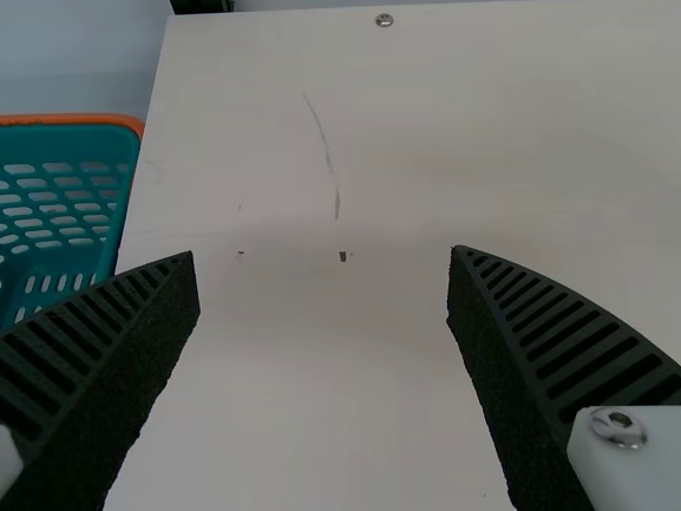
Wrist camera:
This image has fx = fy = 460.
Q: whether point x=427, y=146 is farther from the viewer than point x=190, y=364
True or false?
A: true
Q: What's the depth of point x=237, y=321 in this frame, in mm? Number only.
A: 249
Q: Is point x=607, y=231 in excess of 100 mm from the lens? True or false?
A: true
